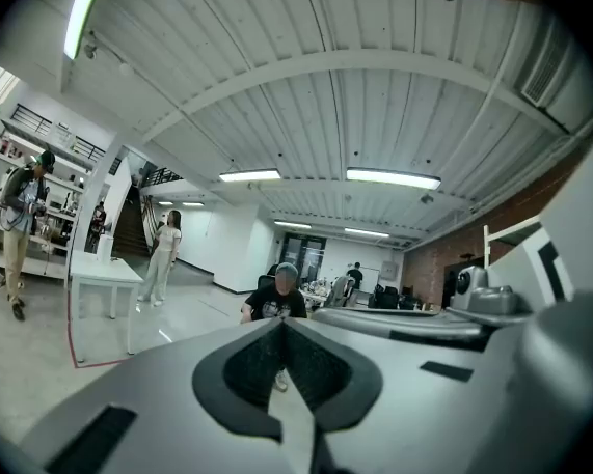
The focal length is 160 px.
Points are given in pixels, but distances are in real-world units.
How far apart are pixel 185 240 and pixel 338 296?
5168 mm

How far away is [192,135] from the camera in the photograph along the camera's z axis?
1.968 meters

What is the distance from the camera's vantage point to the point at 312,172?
8.672 feet

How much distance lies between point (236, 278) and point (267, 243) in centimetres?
153.4

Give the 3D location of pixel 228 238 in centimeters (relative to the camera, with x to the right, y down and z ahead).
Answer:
(-201.5, 2.2, 442.0)

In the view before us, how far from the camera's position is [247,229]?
4.361m

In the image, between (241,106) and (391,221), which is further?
(391,221)

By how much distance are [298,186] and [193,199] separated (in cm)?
394.0

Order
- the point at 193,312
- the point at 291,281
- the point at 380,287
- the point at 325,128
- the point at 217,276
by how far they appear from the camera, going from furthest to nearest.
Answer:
the point at 217,276 → the point at 380,287 → the point at 193,312 → the point at 325,128 → the point at 291,281

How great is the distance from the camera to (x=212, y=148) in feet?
7.565

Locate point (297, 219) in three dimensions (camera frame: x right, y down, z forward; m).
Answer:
(0.035, -0.552, 4.872)

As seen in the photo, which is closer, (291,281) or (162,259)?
(291,281)

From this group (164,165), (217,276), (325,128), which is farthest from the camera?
(217,276)

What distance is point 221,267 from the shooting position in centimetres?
427.5

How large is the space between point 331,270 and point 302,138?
380.4 centimetres

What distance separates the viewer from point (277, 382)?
1100 millimetres

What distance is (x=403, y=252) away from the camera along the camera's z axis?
4487 millimetres

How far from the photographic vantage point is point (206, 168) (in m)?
2.981

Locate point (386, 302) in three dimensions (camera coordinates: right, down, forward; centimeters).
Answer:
(192.1, 135.1, 294.2)

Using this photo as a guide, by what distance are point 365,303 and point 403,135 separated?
4638 mm

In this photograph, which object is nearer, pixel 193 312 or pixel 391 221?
pixel 193 312

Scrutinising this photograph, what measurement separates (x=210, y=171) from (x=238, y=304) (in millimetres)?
3096

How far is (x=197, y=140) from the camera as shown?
209.8cm
